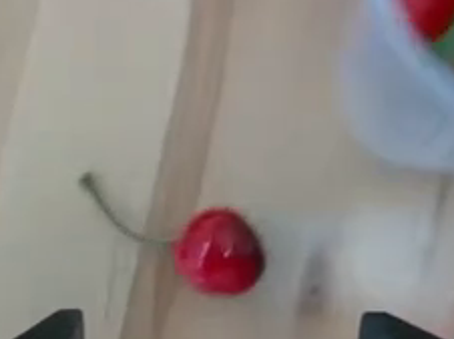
<question>i wonder if the red cherry near x=219, y=255 is wider than 4.2 cm</question>
<answer>no</answer>
<question>Estimate the camera's range to the red cherry near x=219, y=255.</question>
<answer>~16.4 cm</answer>
